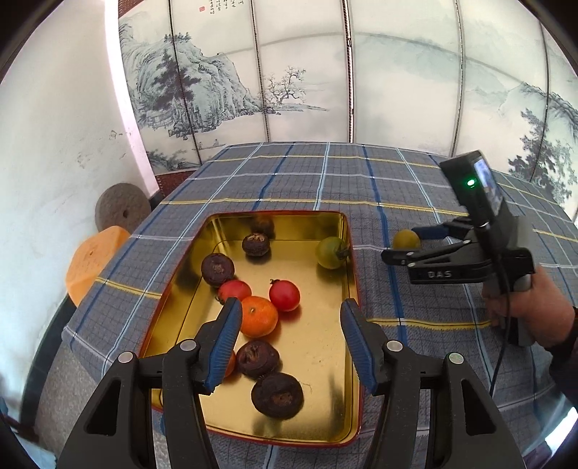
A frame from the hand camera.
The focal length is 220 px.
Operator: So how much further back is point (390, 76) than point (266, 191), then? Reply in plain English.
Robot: Approximately 0.222 m.
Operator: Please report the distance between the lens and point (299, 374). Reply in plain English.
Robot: It's roughly 0.170 m from the lens.
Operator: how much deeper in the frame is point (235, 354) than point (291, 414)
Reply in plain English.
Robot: By about 0.042 m.
